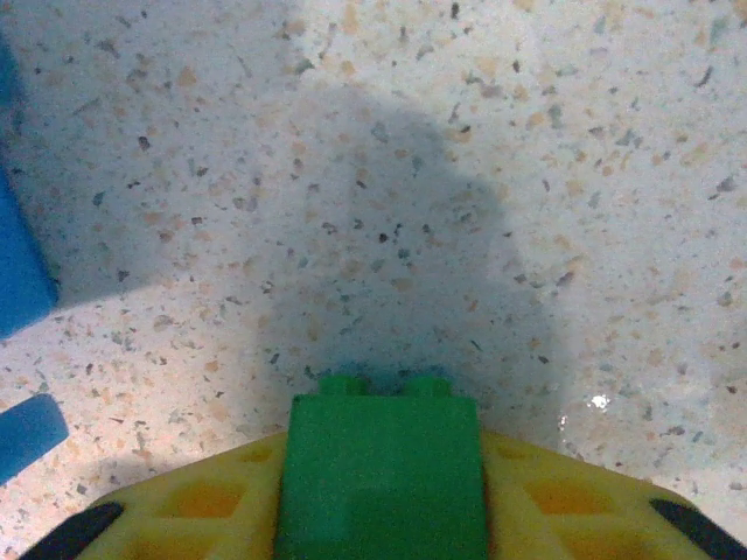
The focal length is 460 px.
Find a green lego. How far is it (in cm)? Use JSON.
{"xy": [382, 473], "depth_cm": 7.1}
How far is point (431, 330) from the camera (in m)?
0.088
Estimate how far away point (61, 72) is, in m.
0.084
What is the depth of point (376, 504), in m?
0.070
